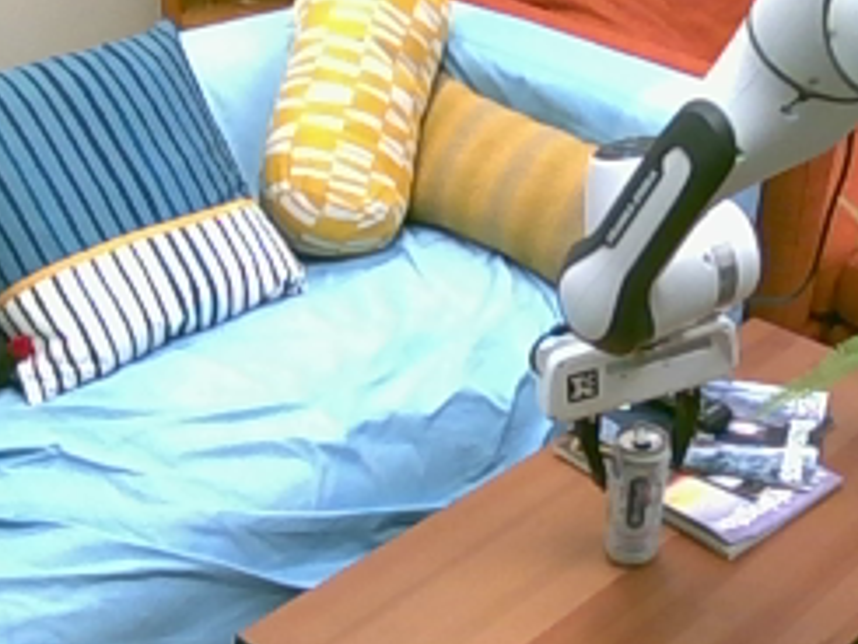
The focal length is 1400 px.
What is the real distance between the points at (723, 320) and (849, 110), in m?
0.37
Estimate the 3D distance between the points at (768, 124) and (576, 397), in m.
0.40
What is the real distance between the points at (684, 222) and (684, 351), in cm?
31.1
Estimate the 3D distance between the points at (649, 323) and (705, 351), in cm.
22.8
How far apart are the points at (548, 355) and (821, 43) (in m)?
0.44
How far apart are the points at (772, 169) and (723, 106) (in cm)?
5.7
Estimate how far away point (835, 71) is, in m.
0.91
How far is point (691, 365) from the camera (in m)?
1.32
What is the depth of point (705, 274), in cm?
112.4
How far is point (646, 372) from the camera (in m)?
1.31
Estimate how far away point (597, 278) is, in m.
1.09
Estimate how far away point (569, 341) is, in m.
1.27
